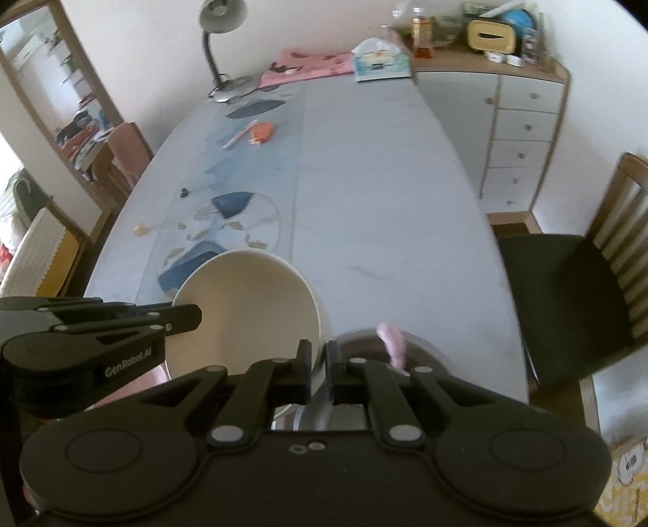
Operator: Can you see whether the point at (275, 502) or the point at (376, 20) is farther from the camera?
Robot: The point at (376, 20)
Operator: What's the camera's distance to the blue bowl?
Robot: This image doesn't seem to have a blue bowl in it.
Operator: Give a pixel on the metal bowl, and its distance along the optical axis in inches.
Robot: (421, 349), 11 inches
